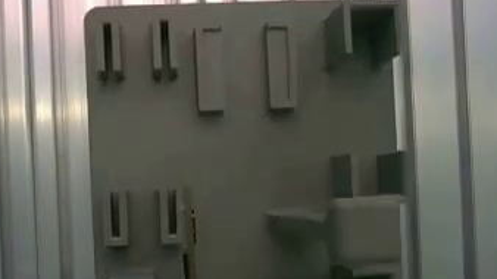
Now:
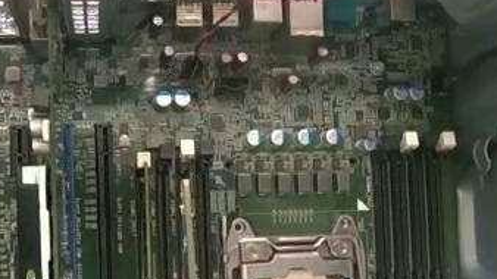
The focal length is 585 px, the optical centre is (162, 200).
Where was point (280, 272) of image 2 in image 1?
out of view
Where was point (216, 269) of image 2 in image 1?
out of view
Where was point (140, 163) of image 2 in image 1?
out of view
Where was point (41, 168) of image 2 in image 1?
out of view
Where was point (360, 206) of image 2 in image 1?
out of view
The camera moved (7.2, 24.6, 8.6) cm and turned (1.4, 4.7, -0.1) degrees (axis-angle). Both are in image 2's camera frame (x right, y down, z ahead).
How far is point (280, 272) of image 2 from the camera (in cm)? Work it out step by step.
Match in image 1: out of view, so can't triangulate
Depth by eye ~ 29.3 cm
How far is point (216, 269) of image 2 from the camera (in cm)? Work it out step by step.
Match in image 1: out of view, so can't triangulate
Depth by eye ~ 29.5 cm
